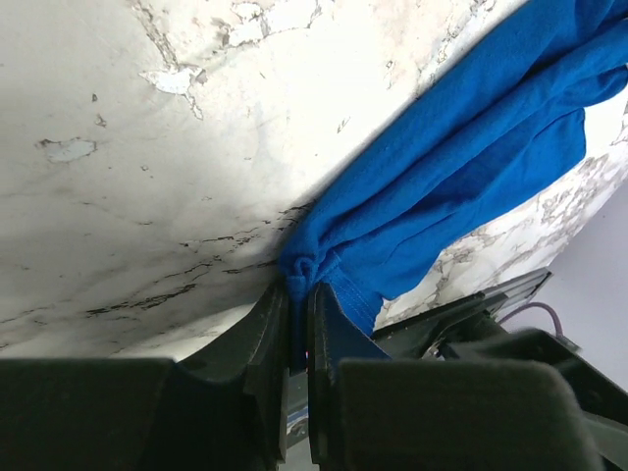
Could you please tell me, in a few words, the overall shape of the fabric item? A long, folded strip
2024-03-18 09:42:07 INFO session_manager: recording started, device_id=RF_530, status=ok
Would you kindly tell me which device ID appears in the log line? The device ID in the log line is RF_530.
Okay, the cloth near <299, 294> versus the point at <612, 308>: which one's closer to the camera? the cloth near <299, 294>
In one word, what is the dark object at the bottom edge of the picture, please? Gripper
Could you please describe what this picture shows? A dark gripper is pinching one end of a folded blue cloth that lies across a pale, marble-patterned surface.
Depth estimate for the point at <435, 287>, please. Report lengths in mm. about 294 mm
